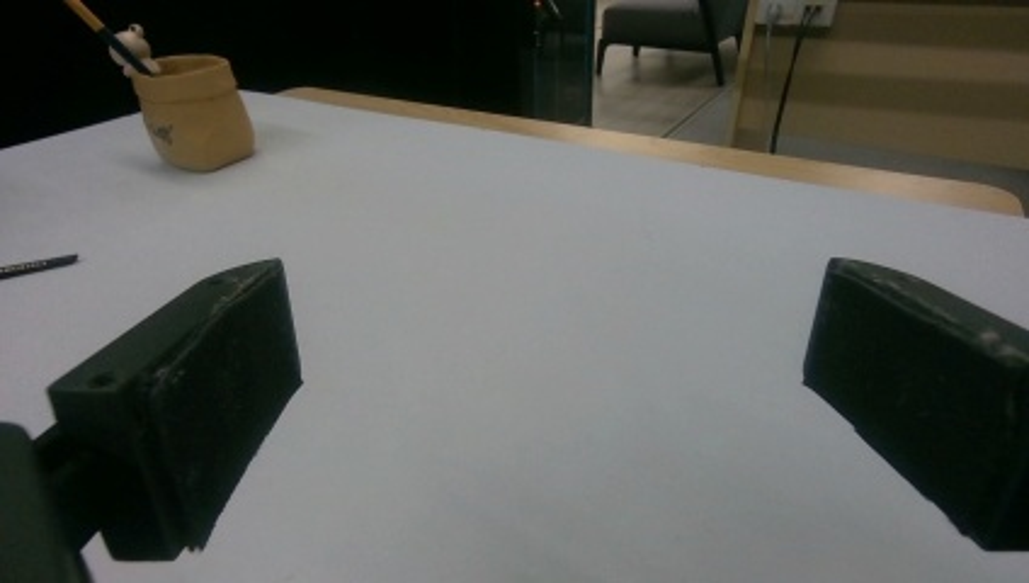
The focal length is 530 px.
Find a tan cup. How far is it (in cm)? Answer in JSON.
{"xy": [190, 103], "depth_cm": 40.3}
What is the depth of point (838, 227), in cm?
30.7
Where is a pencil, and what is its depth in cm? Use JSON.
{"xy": [100, 30], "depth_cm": 38.1}
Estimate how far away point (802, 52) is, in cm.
129.7
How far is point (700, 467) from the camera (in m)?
0.180
